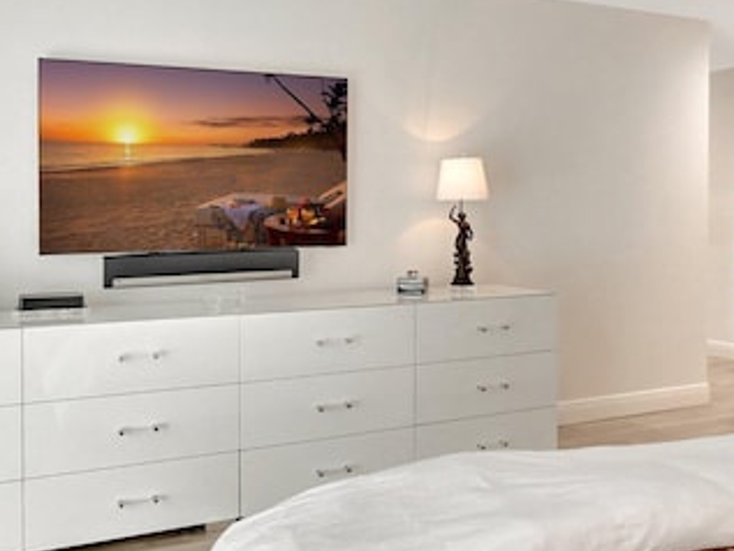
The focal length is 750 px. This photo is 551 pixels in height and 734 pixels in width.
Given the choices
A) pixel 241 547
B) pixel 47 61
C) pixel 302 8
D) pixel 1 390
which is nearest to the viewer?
pixel 241 547

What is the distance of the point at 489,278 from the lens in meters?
4.19

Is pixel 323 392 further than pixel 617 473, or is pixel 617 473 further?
pixel 323 392

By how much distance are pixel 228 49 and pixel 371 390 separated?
5.35 ft

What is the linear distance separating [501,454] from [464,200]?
2383 mm

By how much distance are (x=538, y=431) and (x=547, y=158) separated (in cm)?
152

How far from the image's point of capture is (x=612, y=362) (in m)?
4.63

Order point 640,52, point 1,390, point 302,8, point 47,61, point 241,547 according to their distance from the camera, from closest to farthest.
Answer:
point 241,547 → point 1,390 → point 47,61 → point 302,8 → point 640,52

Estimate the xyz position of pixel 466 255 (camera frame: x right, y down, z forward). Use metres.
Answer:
(0.48, -0.11, 3.84)

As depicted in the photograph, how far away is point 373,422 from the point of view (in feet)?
10.5

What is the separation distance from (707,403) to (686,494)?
391 cm

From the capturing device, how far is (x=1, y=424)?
96.6 inches

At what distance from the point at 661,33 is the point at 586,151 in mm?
915

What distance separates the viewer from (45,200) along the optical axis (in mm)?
2926

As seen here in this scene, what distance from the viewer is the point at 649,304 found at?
15.6 ft

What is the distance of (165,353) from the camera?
108 inches

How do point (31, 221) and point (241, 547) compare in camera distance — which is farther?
point (31, 221)

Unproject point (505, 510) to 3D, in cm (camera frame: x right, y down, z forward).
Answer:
(23, 40, 137)

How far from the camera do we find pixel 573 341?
4.47 metres

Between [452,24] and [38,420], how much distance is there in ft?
9.12

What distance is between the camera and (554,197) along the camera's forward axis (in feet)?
14.3

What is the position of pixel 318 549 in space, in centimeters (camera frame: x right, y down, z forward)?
(-8, 44, 125)

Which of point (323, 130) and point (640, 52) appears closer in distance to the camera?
point (323, 130)
